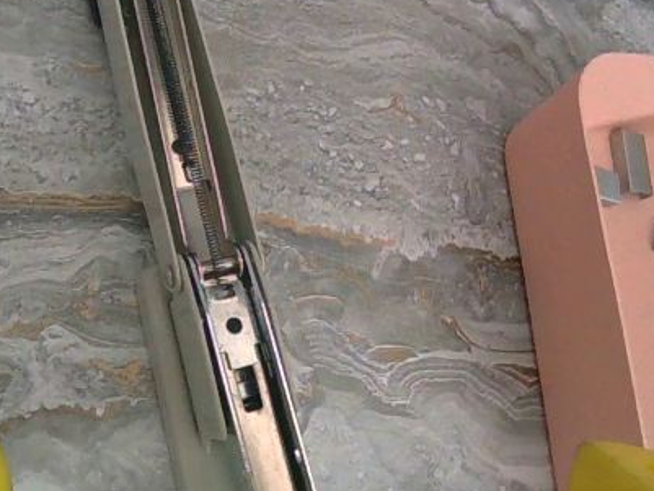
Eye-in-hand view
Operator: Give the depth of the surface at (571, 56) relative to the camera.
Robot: Somewhere near 26.9 centimetres.
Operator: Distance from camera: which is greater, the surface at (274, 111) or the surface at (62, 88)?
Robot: The surface at (274, 111) is further.
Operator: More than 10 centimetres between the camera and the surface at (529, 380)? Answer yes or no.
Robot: Yes
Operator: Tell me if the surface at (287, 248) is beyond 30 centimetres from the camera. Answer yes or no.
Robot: No
